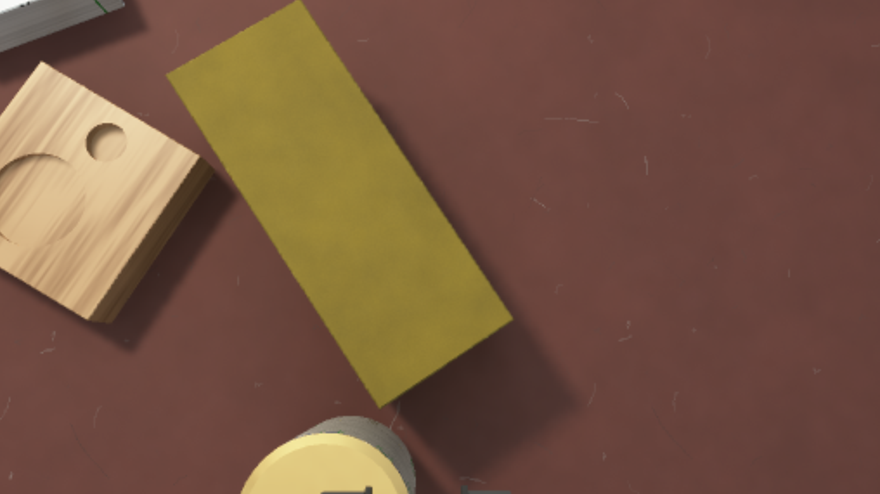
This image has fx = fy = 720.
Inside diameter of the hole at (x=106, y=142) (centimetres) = 2
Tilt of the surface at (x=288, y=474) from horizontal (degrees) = 0
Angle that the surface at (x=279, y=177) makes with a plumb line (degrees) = 90
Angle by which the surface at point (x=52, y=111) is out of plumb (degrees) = 90
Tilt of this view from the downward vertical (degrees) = 9
